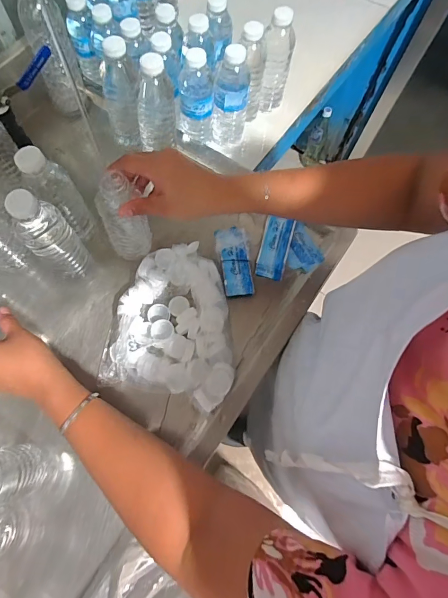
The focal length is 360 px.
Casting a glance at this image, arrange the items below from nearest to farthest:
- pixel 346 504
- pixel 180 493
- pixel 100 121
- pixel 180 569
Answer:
pixel 346 504 → pixel 180 569 → pixel 180 493 → pixel 100 121

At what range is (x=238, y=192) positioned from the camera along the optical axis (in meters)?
0.390

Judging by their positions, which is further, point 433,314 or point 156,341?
point 156,341

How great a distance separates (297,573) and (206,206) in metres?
0.320

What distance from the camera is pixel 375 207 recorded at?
395 millimetres

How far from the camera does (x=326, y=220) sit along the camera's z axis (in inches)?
16.41

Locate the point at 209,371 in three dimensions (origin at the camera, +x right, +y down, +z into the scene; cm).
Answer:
(-2.2, 9.3, 47.5)

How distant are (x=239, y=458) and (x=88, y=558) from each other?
2.793 feet

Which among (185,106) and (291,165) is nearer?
(185,106)

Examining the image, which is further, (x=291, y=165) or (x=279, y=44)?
(x=291, y=165)

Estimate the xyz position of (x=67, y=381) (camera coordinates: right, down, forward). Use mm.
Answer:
(-169, 87, 374)

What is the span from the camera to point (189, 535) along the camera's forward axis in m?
0.292

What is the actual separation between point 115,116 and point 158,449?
0.476 metres

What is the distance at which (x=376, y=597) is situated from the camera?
197 mm

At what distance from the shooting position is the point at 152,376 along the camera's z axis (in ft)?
1.503

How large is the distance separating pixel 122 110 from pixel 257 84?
0.251 metres

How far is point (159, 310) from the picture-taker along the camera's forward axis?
1.682 ft

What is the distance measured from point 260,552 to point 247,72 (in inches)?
24.50

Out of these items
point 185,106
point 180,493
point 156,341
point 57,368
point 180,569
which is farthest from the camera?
point 185,106

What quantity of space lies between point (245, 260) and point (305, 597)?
1.291 ft

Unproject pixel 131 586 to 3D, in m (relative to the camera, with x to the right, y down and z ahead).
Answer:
(-0.106, 0.318, 0.410)

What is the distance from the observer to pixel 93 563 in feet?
1.531

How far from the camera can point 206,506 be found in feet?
1.008
